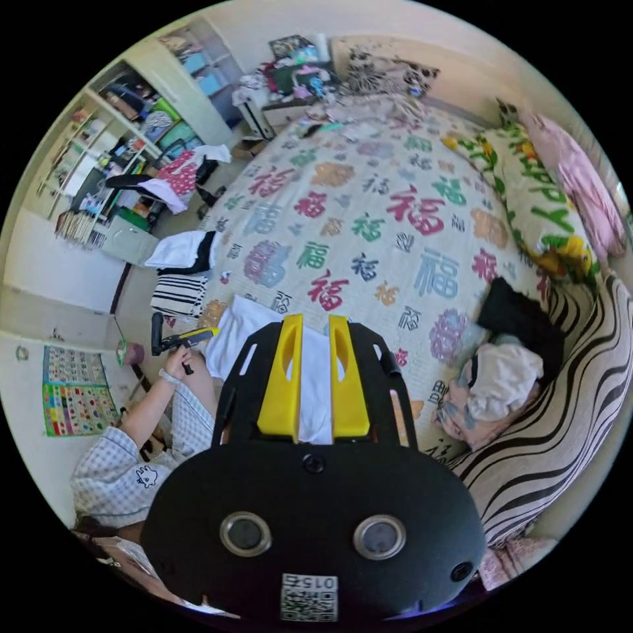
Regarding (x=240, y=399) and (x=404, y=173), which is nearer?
(x=240, y=399)

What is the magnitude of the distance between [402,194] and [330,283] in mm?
414

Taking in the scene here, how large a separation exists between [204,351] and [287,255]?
1.413 feet

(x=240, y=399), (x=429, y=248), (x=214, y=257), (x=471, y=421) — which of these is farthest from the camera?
(x=214, y=257)

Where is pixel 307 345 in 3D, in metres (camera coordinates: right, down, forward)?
(-0.029, 0.063, 0.496)

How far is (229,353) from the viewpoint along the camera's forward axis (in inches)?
21.41

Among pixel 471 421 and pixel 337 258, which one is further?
pixel 337 258

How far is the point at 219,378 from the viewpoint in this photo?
22.42 inches

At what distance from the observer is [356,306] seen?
0.487 m

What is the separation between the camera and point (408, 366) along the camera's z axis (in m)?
0.437

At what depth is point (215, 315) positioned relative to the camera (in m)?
0.593

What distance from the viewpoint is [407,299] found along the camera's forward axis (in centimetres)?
46.1

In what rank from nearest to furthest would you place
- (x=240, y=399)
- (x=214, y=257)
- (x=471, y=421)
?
(x=240, y=399) → (x=471, y=421) → (x=214, y=257)

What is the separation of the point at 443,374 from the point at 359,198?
1.963 feet

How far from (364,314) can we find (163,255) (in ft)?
2.450

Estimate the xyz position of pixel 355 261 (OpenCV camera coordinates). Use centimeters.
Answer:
(10.4, -17.2, 50.6)

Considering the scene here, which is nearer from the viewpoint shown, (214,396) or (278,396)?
(278,396)

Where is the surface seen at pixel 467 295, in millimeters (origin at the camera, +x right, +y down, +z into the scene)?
(424, -77, 424)

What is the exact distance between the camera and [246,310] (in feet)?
1.823

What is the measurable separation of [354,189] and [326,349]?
1.797 ft

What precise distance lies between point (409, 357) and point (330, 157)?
0.818 meters

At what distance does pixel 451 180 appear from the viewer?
47.4 cm

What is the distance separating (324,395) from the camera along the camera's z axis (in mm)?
467
